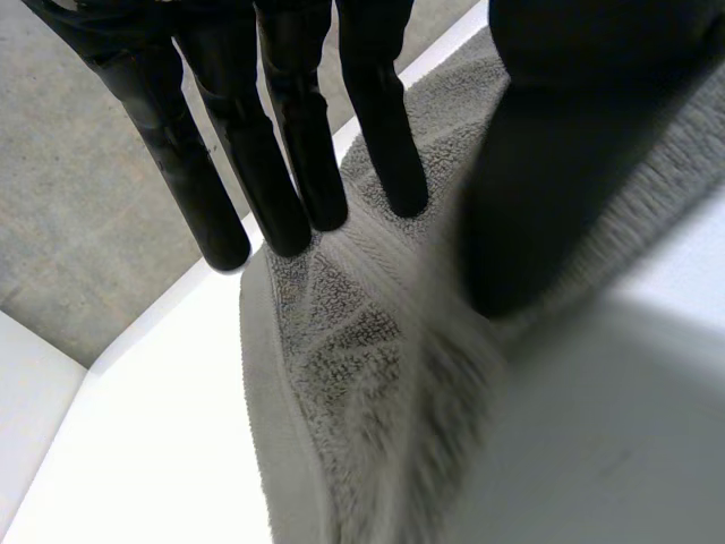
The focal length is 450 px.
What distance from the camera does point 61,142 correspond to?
57.1 cm

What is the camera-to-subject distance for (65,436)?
0.460m

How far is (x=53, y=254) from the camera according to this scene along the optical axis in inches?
23.63

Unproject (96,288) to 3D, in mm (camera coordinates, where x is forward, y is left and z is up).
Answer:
(628, 379, -18)

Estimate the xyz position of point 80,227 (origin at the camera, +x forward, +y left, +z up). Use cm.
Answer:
(60.3, 38.6, 6.6)

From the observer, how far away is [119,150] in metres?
0.596

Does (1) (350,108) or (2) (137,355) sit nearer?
(2) (137,355)

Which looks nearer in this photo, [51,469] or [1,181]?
[51,469]

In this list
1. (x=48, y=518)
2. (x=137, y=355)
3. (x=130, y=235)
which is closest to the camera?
(x=48, y=518)

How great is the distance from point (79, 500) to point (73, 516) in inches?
0.47

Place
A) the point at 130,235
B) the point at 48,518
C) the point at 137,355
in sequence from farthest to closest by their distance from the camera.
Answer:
the point at 130,235, the point at 137,355, the point at 48,518

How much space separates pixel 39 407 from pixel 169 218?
11.20 inches

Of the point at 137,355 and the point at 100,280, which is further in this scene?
the point at 100,280

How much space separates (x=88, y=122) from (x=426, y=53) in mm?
486

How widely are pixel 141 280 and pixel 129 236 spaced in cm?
6.6

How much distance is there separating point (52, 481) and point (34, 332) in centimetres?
31.1

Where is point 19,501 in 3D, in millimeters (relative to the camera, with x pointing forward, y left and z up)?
(398, 310, -204)

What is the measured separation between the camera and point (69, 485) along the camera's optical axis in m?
0.351

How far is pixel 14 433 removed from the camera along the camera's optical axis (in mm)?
455

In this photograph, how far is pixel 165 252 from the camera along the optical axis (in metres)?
0.648

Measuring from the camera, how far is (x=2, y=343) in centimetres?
54.1

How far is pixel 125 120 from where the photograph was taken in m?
0.589

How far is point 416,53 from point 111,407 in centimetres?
63.9
